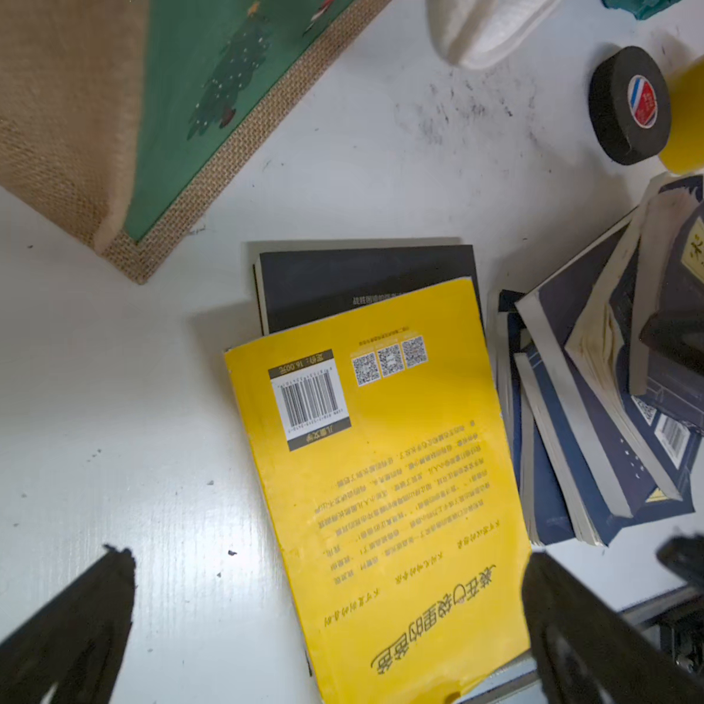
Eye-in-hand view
Centering the claw on the black book means moving it 0.02 metres right and 0.02 metres up.
The black book lies ahead of the gripper tips, along the gripper axis, by 0.15 metres.
